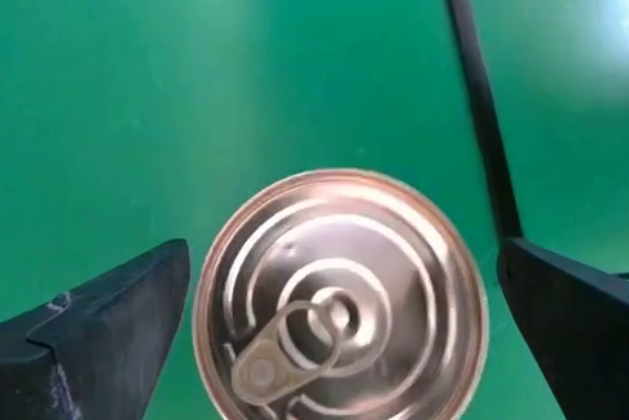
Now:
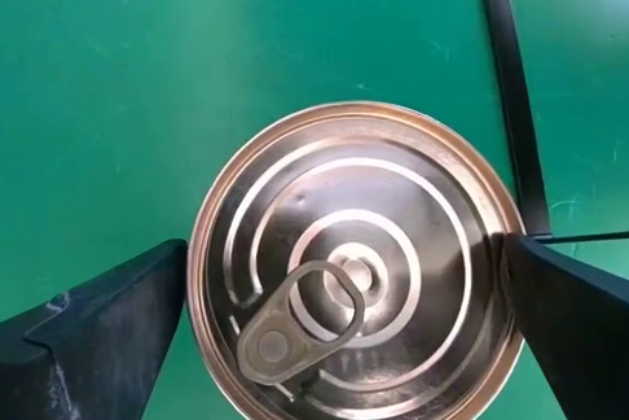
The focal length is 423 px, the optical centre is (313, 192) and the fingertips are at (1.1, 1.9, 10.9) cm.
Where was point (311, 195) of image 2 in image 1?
[299, 245]
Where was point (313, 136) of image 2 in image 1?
[303, 197]
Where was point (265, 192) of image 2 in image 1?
[260, 243]
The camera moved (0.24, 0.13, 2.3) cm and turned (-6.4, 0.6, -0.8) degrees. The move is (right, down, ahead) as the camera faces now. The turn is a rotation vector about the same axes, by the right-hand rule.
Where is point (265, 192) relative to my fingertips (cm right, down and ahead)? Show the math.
In image 1: (260, 243)
Lens distortion: small
Corrected for the turn = (260, 243) rotated by (6.4, -0.6, 0.8) degrees = (256, 195)
Parallax in x = 256 − 265 = -9 px, too small to triangulate
Estimated depth ≈ 10.8 cm
Right of the camera = (x − centre x) × depth ÷ focal length = (265 − 313) × 10.8 ÷ 423 = -1.2 cm
Down from the camera = (y − centre y) × depth ÷ focal length = (192 − 192) × 10.8 ÷ 423 = 0.0 cm
From the fingertips = (right, down, depth) − fingertips = (-1.2, 0.0, 10.8) − (1.1, 1.9, 10.9) = (-2.3, -1.9, -0.1) cm
Between the fingers? maybe
